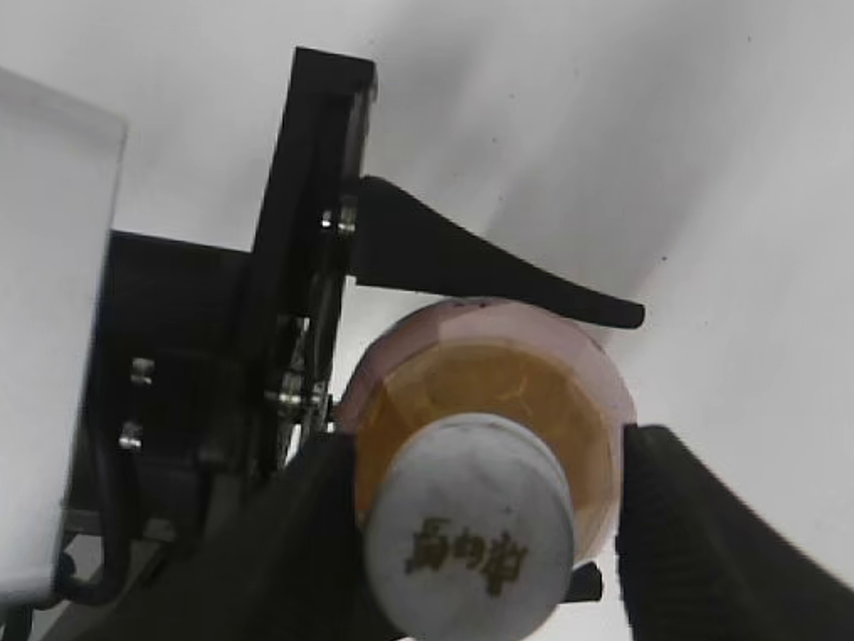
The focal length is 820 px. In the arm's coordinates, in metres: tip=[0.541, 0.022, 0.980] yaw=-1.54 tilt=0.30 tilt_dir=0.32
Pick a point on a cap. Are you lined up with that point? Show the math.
Cap: pixel (464, 556)
Going straight down, the gripper lands at: (488, 491)
Gap right in the picture ≈ -0.002 m
Gap up in the picture ≈ -0.007 m
Picture right, in the arm's axes = (cos(yaw), sin(yaw)) = (cos(-1.54), sin(-1.54)) = (0.031, -1.000)
Picture up, in the arm's axes = (-sin(yaw), cos(yaw)) = (1.000, 0.031)
Move = gap right × picture right + gap up × picture up = -0.002 × (0.031, -1.000) + (-0.007) × (1.000, 0.031) = (-0.007, 0.002) m
New position = tip + move = (0.541, 0.022) + (-0.007, 0.002) = (0.534, 0.024) m
Distance to move = √((-0.007)² + 0.002²) = 0.007 m
Lined up (within 0.02 m)? 0.007 < 0.02, so yes
